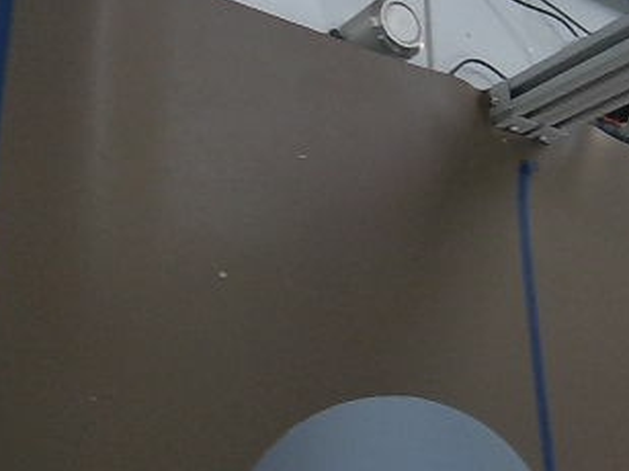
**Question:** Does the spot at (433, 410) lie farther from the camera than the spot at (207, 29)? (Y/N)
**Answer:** N

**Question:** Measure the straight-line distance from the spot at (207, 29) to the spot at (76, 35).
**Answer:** I get 0.091 m.

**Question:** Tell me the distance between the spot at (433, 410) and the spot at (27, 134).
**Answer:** approx 0.401 m

